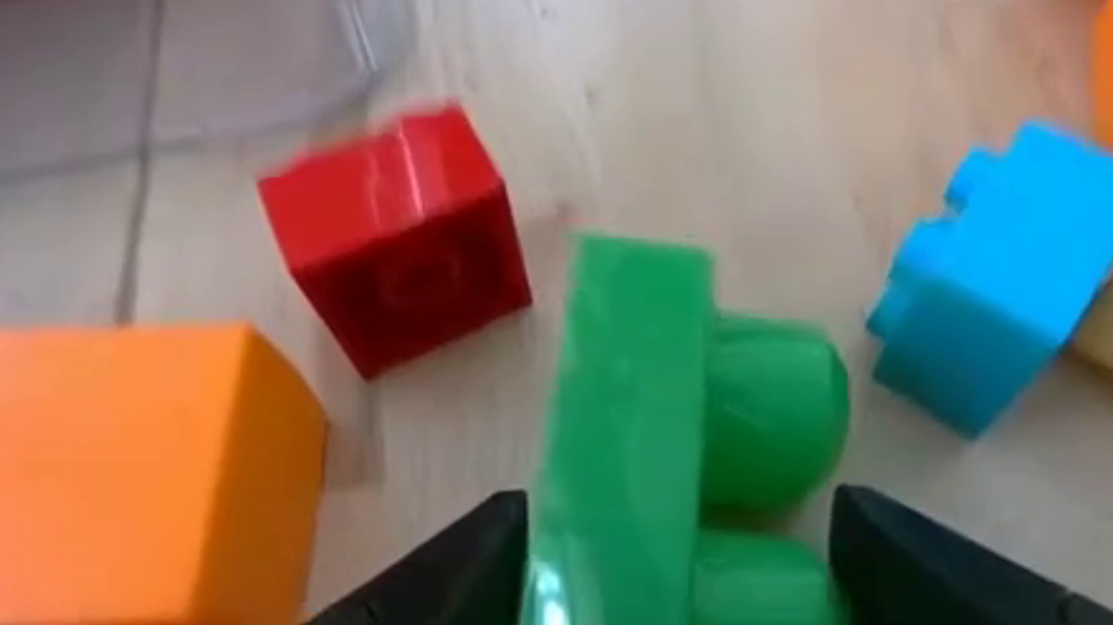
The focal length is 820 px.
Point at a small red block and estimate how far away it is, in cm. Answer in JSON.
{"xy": [388, 206], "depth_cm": 11.2}
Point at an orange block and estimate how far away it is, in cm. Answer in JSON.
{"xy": [61, 479], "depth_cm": 9.6}
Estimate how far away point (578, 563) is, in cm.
8.6
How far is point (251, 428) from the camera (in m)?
0.104
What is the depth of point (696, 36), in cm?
16.8
